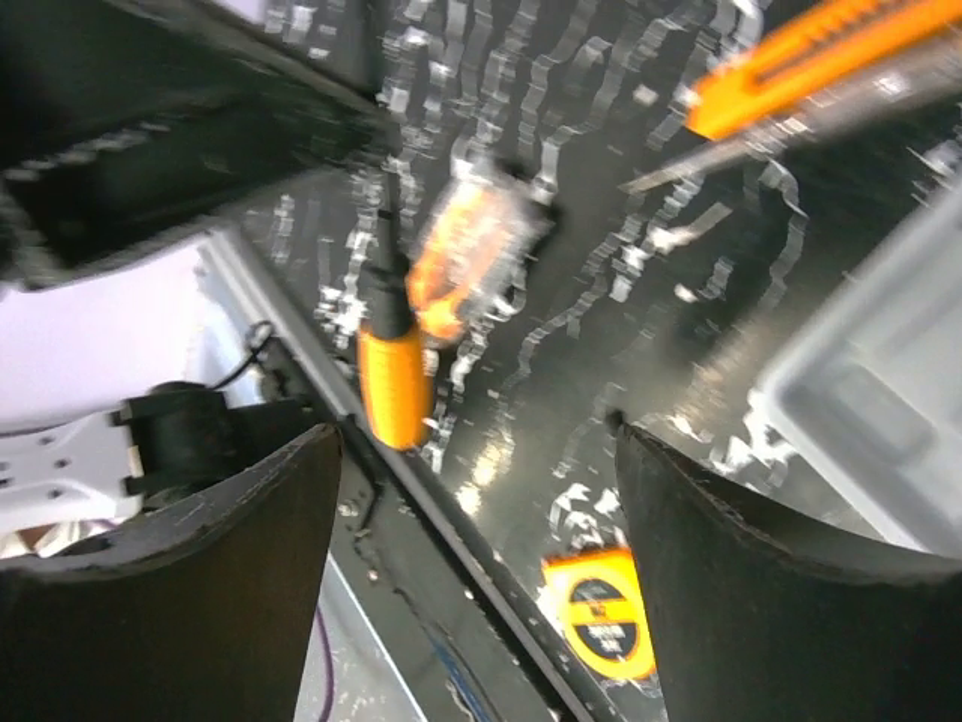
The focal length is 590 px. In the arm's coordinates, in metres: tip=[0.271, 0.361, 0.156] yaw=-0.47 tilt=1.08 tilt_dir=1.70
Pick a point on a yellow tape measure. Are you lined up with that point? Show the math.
Yellow tape measure: pixel (595, 590)
Where the gripper would land if lowered vertically: (732, 399)
Gap right in the picture ≈ -0.058 m
Gap up in the picture ≈ -0.096 m
Picture right, in the arm's axes = (cos(yaw), sin(yaw)) = (cos(-0.47), sin(-0.47)) = (0.892, -0.453)
Picture up, in the arm's axes = (-sin(yaw), cos(yaw)) = (0.453, 0.892)
Move = gap right × picture right + gap up × picture up = -0.058 × (0.892, -0.453) + (-0.096) × (0.453, 0.892) = (-0.095, -0.059) m
Goal = tip + move = (0.271, 0.361) + (-0.095, -0.059) = (0.176, 0.302) m
Distance to move = √((-0.095)² + (-0.059)²) = 0.112 m
Lined up (within 0.02 m)? 0.112 ≥ 0.02, so no
